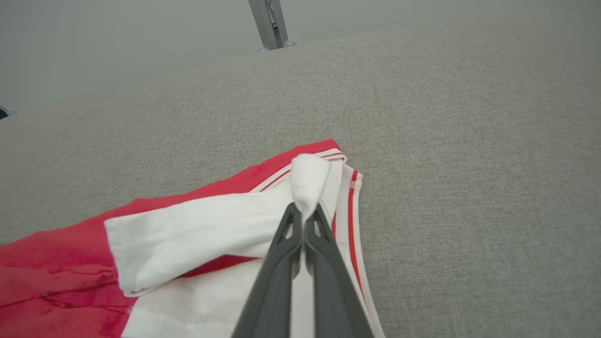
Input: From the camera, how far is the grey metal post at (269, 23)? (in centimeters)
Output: Roughly 55.8 cm.
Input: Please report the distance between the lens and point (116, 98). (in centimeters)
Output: Roughly 32.7 cm.
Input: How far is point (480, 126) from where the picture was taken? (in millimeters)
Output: Roughly 191 mm.
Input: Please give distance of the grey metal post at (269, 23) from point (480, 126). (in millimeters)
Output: Roughly 536 mm.
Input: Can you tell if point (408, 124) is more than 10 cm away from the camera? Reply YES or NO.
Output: YES.
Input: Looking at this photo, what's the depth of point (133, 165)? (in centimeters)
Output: Roughly 22.8 cm.
